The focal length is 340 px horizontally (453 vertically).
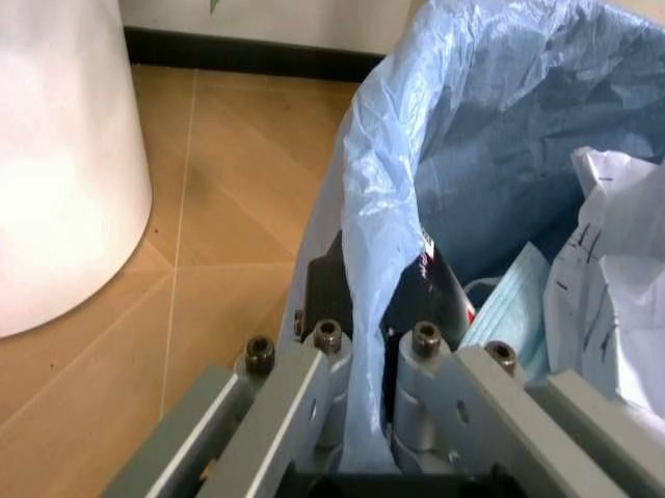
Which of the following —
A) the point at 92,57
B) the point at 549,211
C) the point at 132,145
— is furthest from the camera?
the point at 132,145

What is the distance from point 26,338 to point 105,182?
0.597ft

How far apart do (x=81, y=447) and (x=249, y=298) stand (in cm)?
23.9

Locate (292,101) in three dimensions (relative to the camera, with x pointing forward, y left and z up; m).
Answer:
(0.803, 0.089, 0.266)

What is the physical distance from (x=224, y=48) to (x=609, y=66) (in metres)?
0.80

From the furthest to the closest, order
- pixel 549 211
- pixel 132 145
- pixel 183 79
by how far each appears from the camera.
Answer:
pixel 183 79
pixel 132 145
pixel 549 211

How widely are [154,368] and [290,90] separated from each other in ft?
1.90

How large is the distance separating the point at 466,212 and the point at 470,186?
0.049 feet

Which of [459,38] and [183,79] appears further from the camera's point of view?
[183,79]

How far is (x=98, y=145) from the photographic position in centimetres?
39.2

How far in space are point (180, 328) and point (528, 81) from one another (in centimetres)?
46.2

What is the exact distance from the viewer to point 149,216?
0.56 meters

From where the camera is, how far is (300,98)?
2.680 ft

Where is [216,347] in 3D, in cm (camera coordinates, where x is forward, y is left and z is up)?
(46.8, 15.8, -10.2)

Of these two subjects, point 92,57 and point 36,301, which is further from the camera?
point 36,301

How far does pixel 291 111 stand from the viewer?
2.571 ft

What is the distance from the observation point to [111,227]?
45.1 cm

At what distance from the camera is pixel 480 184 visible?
0.18m

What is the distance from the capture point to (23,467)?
360mm

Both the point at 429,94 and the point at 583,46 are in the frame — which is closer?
the point at 429,94

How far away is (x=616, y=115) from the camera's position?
156 millimetres

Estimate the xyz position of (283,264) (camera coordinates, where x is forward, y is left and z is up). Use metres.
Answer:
(0.561, 0.078, -0.018)

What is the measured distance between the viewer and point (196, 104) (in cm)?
72.9
